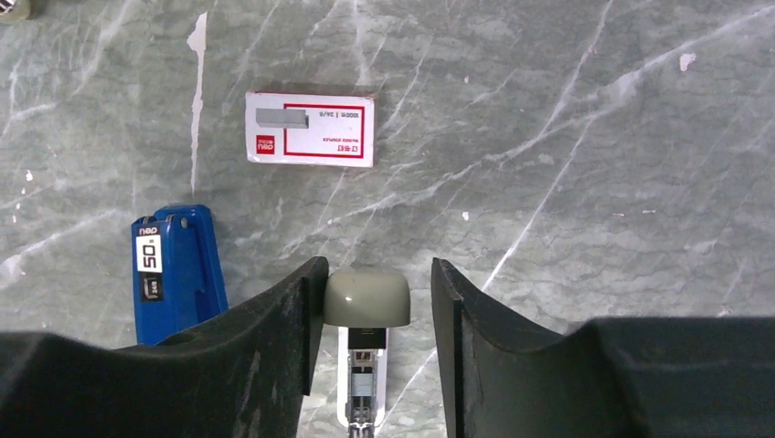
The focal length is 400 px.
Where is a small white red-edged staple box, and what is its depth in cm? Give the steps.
Location: (305, 128)
Edges: (246, 127), (373, 131)
Size in pixels = sqrt((373 - 246)^2 + (131 - 127)^2) = 127 px
Physical size: about 6.8 cm
Distance = focal length * physical size / size in pixels = 400 * 6.8 / 127 = 21.4 cm
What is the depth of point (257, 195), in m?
0.234
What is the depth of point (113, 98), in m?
0.226
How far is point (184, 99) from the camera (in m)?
0.224
